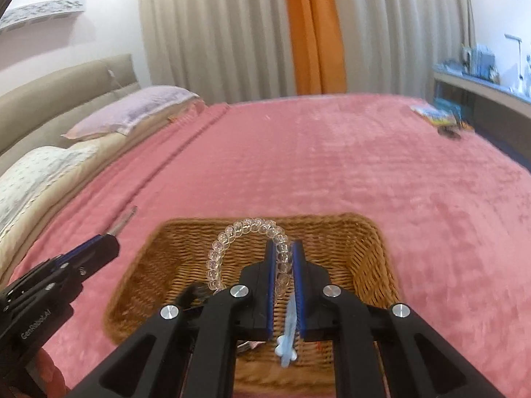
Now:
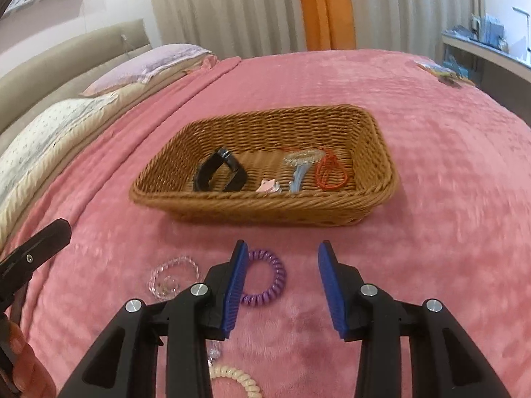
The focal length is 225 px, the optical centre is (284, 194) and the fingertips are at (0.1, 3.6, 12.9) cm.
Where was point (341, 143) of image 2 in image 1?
[340, 259]
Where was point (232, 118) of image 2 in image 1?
[212, 224]
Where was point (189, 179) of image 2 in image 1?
[167, 295]
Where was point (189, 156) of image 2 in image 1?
[166, 264]
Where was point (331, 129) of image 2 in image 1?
[330, 244]
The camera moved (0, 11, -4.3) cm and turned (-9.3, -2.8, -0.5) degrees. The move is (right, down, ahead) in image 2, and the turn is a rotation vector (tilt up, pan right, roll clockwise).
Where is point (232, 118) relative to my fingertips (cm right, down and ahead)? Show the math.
Match in image 1: (212, 224)
Lens distortion: too large to triangulate
Depth ≈ 32.8 cm
Right of the camera ≈ -8.0 cm
Down from the camera ≈ -11.7 cm
Offset = (right, down, depth) − fingertips = (-8.0, -11.7, 32.8) − (0.1, 3.6, 12.9) = (-8.1, -15.3, 19.9) cm
Would closing now pinch that exact spot? no
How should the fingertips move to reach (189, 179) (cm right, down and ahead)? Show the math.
Match in image 1: (167, 295)
Lens distortion: too large to triangulate
Depth ≈ 31.1 cm
Right of the camera ≈ -14.1 cm
Down from the camera ≈ -2.2 cm
Offset = (right, down, depth) − fingertips = (-14.1, -2.2, 31.1) − (0.1, 3.6, 12.9) = (-14.2, -5.8, 18.2) cm
Would closing now pinch that exact spot? no
